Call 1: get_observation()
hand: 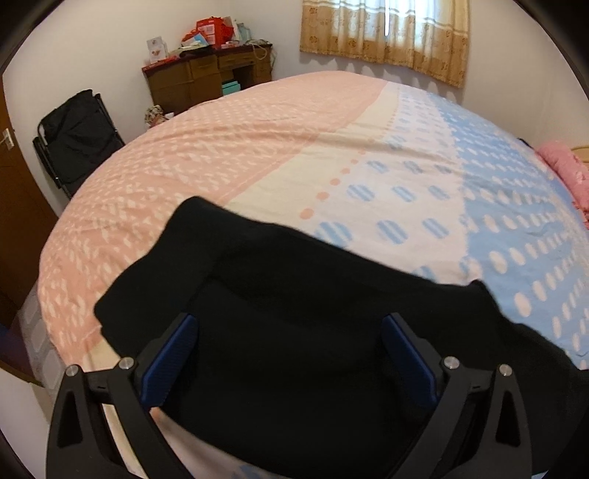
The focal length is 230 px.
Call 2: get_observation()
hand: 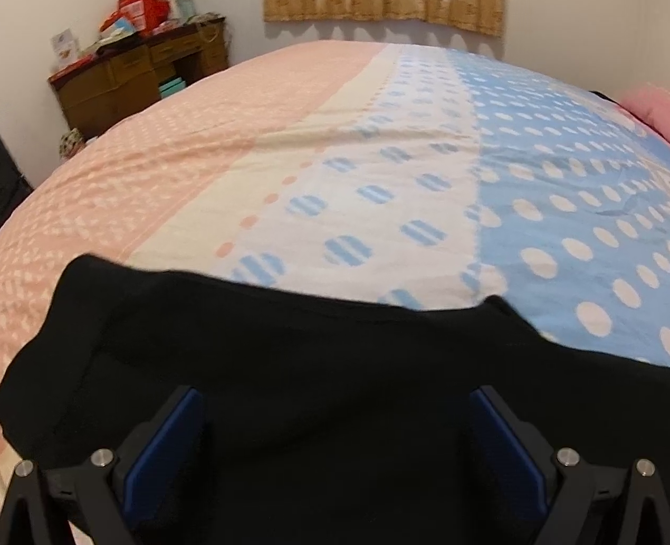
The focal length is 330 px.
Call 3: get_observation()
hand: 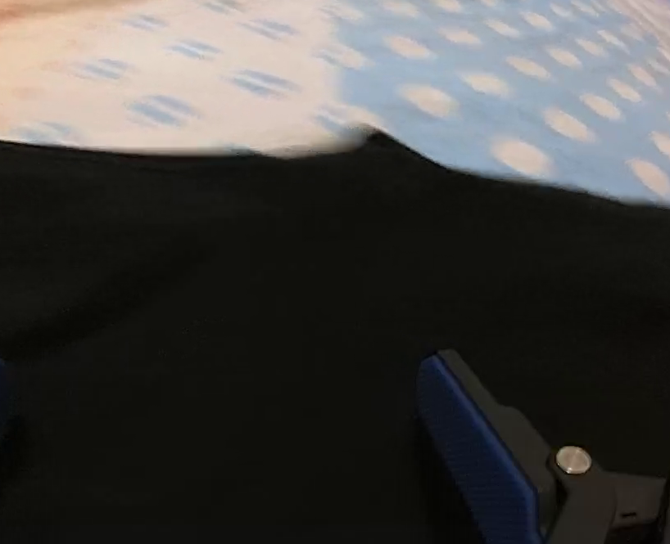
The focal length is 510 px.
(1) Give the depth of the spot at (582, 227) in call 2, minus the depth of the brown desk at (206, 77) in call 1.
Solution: -0.986 metres
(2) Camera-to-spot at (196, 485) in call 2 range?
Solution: 0.096 metres
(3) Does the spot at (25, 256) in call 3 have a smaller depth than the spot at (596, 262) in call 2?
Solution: yes
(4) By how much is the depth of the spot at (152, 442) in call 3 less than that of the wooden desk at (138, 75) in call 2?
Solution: 1.113 metres
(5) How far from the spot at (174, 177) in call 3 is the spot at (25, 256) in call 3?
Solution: 0.060 metres
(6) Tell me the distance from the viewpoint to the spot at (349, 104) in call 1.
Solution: 0.439 metres
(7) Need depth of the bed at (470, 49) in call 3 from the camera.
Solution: 0.318 metres
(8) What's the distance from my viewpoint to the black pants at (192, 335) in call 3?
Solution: 0.134 metres
